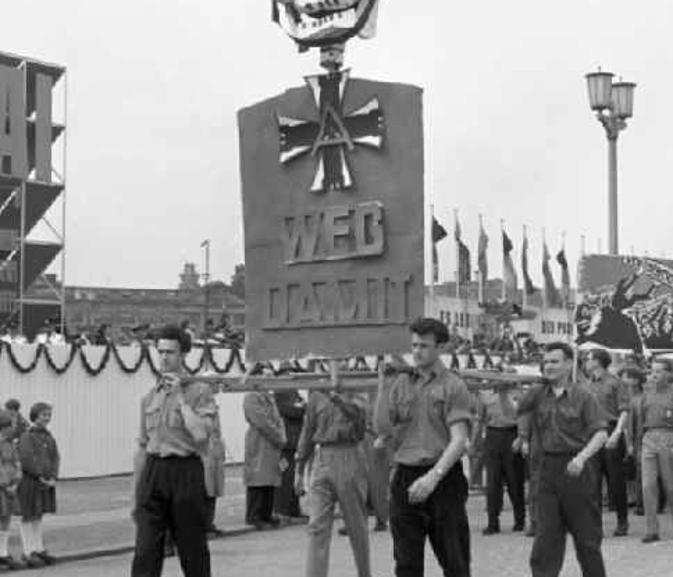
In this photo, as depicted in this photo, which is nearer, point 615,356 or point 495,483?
point 495,483

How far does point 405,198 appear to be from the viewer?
9.32 m

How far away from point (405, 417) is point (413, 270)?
1006 mm

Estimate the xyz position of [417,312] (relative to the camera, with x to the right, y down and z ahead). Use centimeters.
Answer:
(51, 15, 927)

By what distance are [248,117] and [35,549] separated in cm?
553

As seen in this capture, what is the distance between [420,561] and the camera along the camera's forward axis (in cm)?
833

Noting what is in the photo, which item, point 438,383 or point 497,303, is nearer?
point 438,383

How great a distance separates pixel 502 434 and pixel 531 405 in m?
5.77

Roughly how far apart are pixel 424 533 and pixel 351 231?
6.82 feet

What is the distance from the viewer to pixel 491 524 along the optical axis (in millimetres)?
15795

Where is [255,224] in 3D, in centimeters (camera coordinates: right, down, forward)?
(-55, -43, 1012)

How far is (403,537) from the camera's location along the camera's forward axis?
8444 mm

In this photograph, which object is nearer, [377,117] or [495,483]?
[377,117]

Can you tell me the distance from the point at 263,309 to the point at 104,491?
45.4 ft

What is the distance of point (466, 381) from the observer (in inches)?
381

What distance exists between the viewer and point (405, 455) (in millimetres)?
8654

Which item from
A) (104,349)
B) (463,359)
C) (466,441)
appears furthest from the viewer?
(463,359)

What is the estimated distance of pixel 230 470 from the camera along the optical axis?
29.0m

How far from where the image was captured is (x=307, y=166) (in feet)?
32.2

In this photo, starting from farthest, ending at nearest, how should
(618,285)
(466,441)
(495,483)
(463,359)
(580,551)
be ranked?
(463,359) → (618,285) → (495,483) → (580,551) → (466,441)

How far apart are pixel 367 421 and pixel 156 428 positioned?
3.55 meters

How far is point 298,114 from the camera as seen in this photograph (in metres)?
9.86

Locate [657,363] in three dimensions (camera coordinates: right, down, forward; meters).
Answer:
(3.32, 0.78, 15.32)
